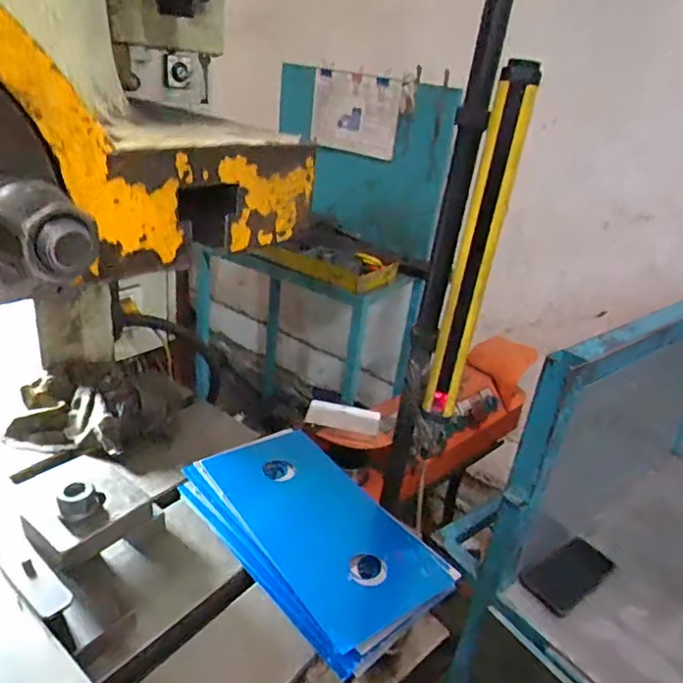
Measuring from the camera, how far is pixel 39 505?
0.566 metres

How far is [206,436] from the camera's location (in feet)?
2.700

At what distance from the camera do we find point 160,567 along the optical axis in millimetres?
567

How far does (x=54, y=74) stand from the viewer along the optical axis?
0.695 ft

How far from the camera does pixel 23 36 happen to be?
19.9 centimetres

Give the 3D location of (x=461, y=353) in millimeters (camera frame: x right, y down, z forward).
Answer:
(129, 13, 592)

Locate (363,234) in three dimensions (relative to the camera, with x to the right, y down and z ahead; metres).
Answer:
(0.069, -0.338, 1.729)

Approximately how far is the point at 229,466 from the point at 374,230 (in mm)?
1176

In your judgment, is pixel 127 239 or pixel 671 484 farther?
pixel 671 484

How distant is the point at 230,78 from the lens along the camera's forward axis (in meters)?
1.872

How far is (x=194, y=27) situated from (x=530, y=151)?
1380 mm

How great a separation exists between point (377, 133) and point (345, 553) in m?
1.287

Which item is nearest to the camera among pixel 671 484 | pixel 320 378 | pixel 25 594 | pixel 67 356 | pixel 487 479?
pixel 25 594

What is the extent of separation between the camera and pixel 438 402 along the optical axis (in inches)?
24.58

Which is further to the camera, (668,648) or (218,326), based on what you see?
(218,326)

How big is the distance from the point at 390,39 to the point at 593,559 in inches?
52.40

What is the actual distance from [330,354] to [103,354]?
4.941 ft

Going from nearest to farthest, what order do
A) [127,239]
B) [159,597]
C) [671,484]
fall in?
[127,239] < [159,597] < [671,484]

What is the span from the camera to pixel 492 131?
499 mm

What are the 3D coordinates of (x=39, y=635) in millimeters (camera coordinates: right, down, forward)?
(-237, 231, 432)

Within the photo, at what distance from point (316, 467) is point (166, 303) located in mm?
578

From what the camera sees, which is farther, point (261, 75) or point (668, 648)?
point (261, 75)

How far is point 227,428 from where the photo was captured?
2.672 feet
